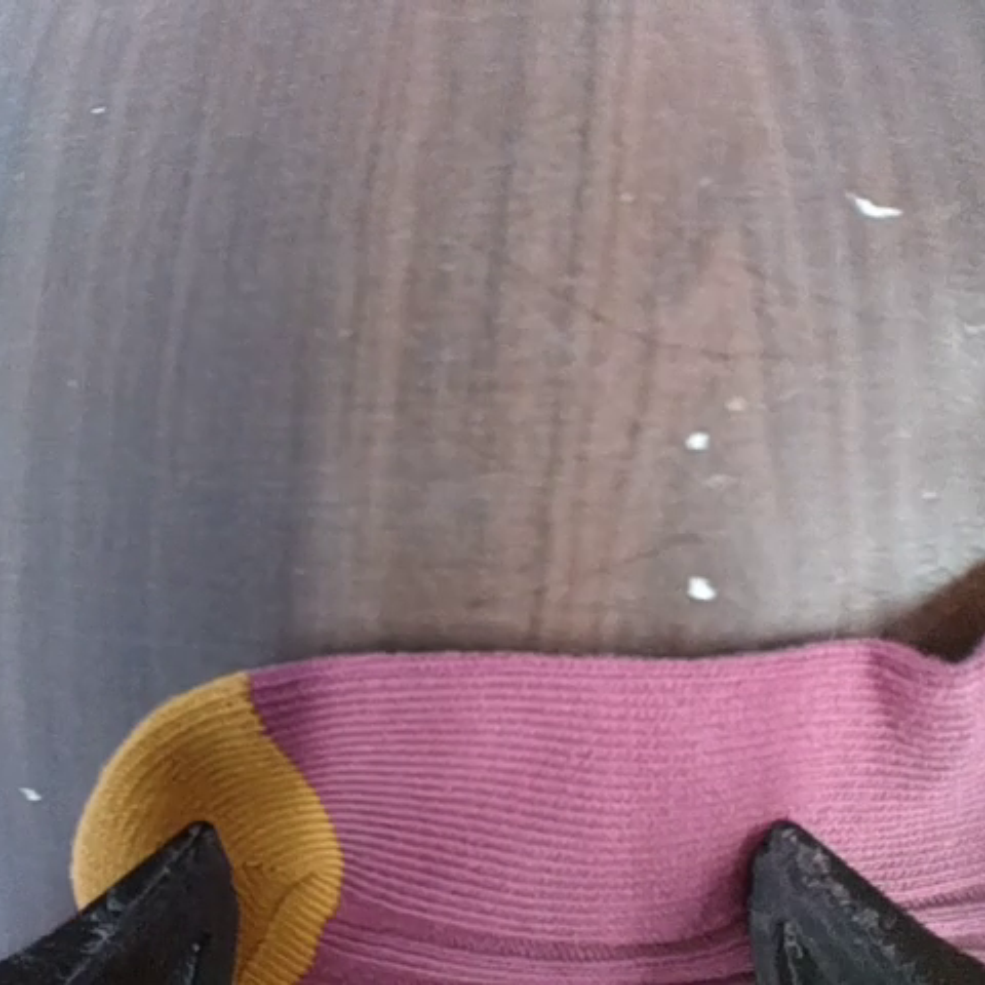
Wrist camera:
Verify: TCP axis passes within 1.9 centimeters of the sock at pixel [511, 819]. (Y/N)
Y
